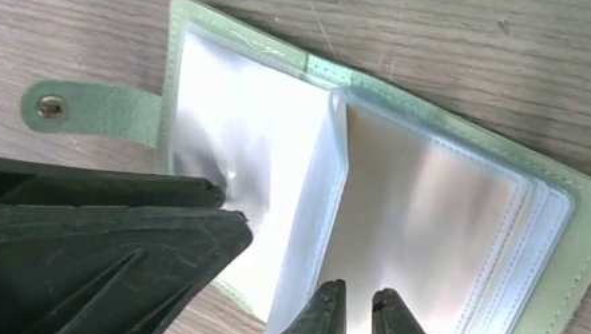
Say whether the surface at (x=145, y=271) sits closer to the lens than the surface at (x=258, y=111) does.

Yes

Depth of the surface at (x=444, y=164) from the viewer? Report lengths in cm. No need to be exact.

Estimated at 17 cm.

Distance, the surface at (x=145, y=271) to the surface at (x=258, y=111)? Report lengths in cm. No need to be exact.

My estimate is 7 cm.

